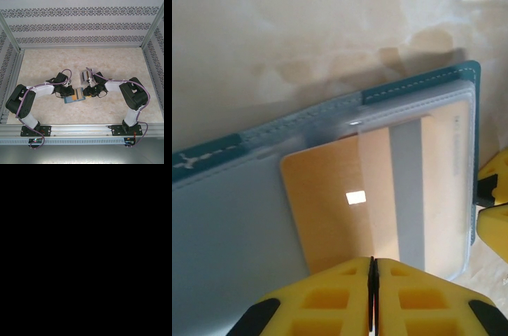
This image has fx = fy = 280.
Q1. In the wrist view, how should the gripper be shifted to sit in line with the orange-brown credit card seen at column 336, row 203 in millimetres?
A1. left by 13 mm / up by 23 mm

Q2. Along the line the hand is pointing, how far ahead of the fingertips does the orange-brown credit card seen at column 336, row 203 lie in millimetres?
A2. 7 mm

